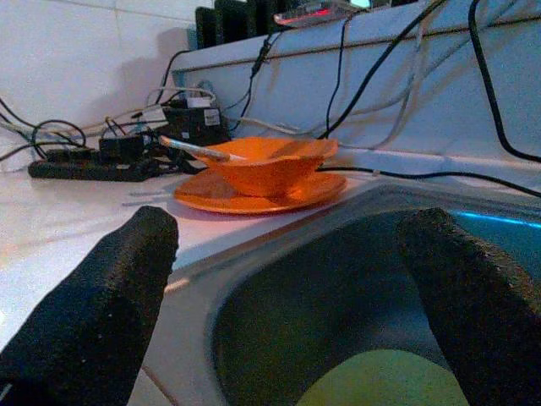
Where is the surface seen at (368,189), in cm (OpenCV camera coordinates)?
(13.1, -1.0, 43.6)

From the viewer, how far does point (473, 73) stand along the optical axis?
40.8 centimetres

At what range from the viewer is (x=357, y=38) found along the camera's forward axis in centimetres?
49.7

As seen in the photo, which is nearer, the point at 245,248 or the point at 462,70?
the point at 245,248

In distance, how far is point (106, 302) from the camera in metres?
0.062

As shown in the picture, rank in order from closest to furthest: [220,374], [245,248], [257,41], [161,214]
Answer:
1. [161,214]
2. [220,374]
3. [245,248]
4. [257,41]

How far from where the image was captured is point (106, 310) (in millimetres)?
62

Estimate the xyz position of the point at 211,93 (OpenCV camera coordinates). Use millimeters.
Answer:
(-126, -236, 776)

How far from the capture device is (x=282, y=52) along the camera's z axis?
599 millimetres

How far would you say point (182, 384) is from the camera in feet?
0.496

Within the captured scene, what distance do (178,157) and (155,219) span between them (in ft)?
1.792

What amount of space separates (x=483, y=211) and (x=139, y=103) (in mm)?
760

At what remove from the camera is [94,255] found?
0.242 feet

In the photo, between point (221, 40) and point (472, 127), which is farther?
point (221, 40)

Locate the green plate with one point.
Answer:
(384, 381)

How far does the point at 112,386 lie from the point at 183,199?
358mm

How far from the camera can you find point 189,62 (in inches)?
31.77

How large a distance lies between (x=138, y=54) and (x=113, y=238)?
2.808 feet
